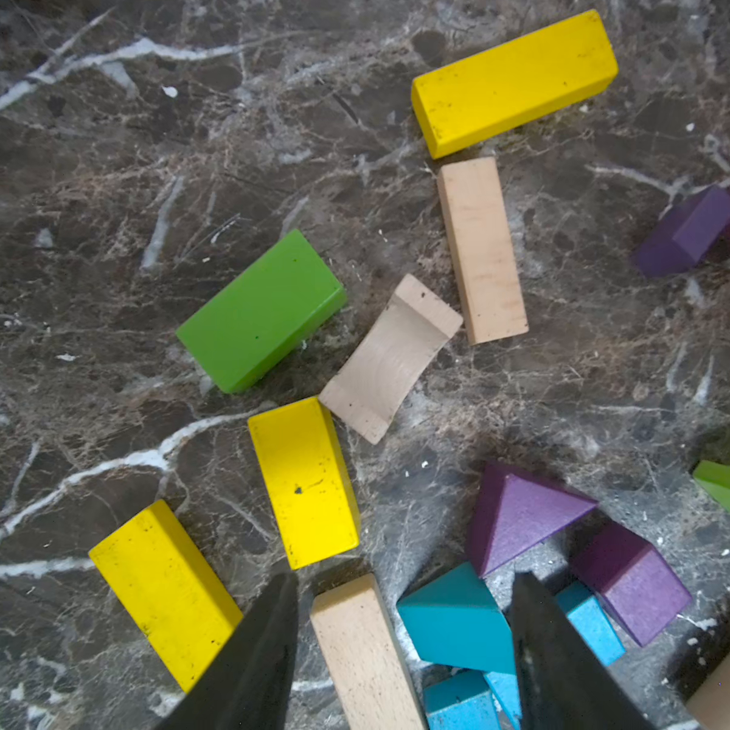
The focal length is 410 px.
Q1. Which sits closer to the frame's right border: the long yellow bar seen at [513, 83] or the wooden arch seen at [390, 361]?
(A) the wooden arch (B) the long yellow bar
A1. B

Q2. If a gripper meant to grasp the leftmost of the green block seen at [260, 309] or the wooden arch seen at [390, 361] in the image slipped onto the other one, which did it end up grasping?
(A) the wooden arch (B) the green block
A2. A

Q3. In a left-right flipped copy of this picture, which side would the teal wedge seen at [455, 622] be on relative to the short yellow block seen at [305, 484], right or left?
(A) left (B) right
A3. A

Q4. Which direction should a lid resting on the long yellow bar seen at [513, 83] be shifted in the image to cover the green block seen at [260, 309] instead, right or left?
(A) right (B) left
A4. B

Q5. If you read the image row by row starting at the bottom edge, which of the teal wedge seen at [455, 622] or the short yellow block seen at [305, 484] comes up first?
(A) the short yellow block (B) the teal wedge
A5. B

